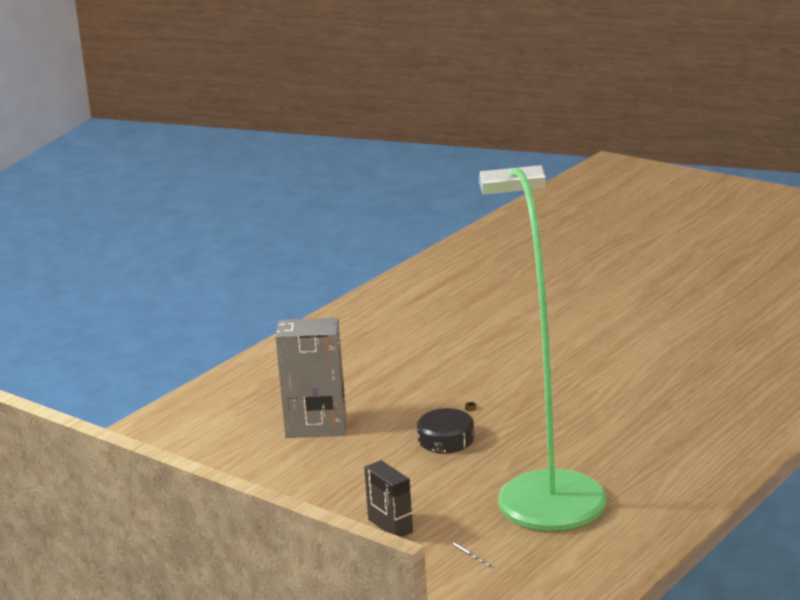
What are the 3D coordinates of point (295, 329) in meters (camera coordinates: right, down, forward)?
(-0.156, 0.044, 2.568)

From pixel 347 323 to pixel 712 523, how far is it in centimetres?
87.1

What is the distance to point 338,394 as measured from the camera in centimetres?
258.7

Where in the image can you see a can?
[445, 430]

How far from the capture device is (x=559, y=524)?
2327mm

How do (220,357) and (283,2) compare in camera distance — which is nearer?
(220,357)

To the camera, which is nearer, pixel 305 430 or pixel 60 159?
pixel 305 430

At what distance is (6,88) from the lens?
5.808m

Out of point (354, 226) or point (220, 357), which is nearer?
point (220, 357)

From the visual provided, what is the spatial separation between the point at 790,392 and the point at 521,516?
1.837ft

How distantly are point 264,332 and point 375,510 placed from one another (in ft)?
7.234

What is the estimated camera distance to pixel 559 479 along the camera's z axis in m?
2.427

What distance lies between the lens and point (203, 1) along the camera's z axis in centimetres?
593.5

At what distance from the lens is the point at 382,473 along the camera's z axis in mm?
2335

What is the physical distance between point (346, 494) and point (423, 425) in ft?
0.576

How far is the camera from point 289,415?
260.4cm

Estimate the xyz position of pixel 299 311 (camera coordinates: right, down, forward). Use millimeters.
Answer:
(-271, 31, 4645)

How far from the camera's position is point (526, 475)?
8.012 ft
